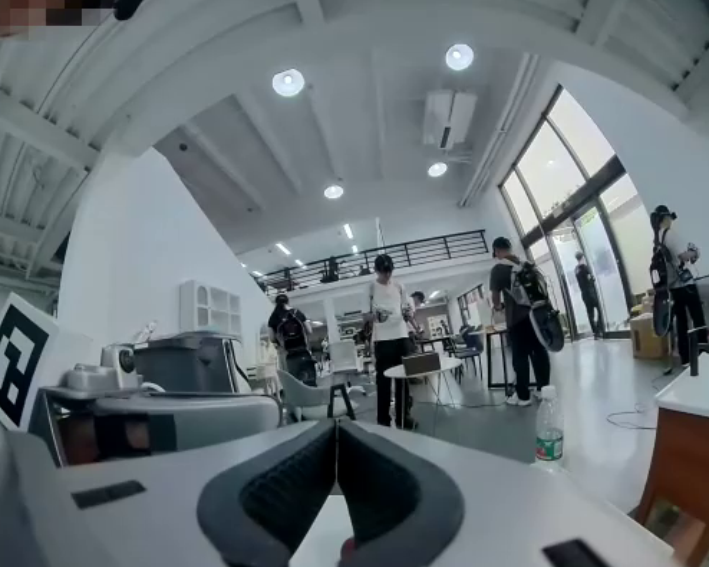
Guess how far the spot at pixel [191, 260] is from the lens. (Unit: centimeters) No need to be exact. It's 236 cm away.
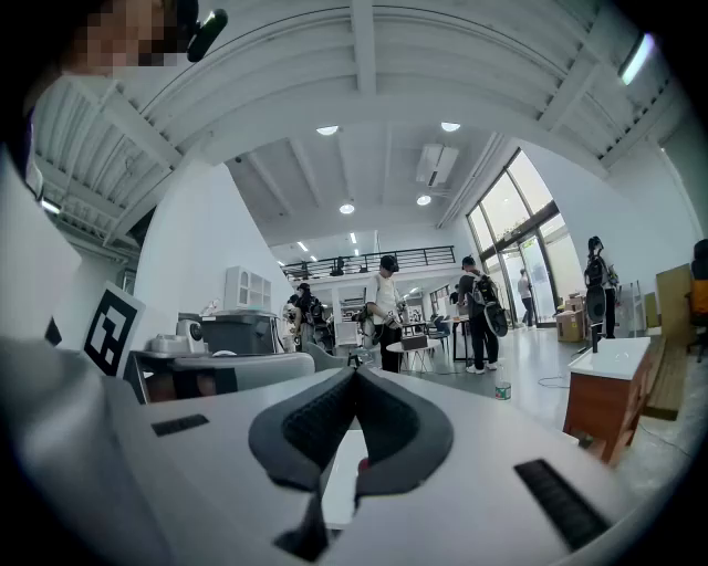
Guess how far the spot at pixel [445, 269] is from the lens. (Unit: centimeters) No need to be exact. It's 578 cm away.
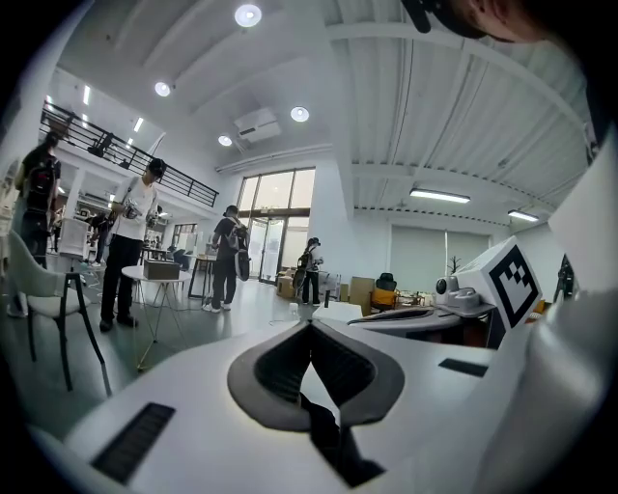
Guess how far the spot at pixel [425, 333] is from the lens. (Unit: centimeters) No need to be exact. It's 9 cm away.
